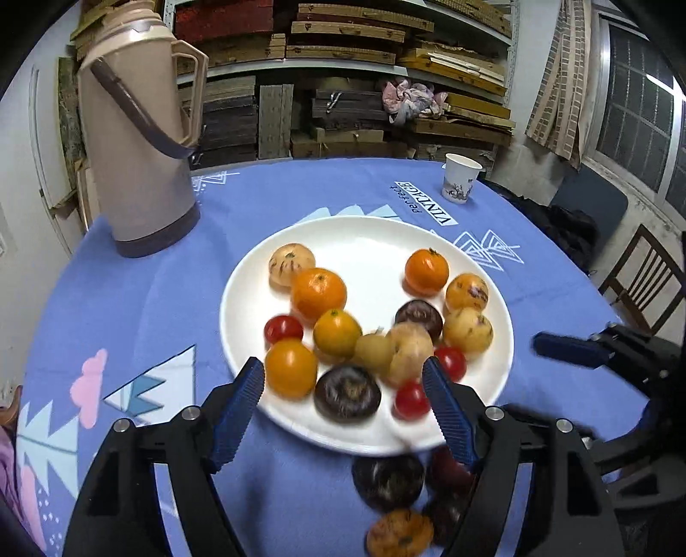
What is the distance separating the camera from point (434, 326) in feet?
0.684

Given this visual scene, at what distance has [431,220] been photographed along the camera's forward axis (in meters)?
0.396

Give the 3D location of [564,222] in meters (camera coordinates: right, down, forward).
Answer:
(0.947, -0.300, 0.811)

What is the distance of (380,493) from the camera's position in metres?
0.125

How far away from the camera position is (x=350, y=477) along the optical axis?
14.7cm

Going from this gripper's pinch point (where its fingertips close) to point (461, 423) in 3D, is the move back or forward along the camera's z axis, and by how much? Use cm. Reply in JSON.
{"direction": "back", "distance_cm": 6.1}

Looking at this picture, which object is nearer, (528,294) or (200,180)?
(528,294)

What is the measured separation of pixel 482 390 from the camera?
0.173 m

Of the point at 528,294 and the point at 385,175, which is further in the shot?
the point at 385,175

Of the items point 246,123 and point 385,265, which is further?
point 246,123

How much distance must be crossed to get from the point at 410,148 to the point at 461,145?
31.7cm

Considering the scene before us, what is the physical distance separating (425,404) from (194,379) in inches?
7.19

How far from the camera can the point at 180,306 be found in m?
0.239

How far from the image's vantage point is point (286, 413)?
14.8 cm

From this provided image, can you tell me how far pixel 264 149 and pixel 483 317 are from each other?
1311 millimetres

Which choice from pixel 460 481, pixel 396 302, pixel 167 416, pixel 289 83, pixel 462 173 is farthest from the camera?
pixel 289 83

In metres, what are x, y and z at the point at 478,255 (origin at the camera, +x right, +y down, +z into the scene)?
(0.190, -0.053, 0.339)

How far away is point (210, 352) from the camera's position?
207mm

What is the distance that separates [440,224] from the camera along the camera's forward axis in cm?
38.8

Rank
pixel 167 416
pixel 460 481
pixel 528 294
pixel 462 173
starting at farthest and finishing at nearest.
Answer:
pixel 462 173, pixel 528 294, pixel 167 416, pixel 460 481

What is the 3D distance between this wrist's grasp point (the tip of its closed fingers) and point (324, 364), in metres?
0.066

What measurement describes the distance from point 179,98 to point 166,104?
0.101ft

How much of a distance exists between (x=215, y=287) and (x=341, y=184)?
0.308m

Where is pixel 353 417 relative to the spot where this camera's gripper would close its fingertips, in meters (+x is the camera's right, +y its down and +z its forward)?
(0.006, 0.046, 0.026)

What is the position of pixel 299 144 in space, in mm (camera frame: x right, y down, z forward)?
(-226, -738, 1160)

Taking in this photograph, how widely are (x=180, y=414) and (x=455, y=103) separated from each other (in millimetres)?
1585

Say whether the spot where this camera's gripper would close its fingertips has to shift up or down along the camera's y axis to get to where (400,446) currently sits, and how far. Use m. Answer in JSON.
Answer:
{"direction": "down", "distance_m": 0.056}
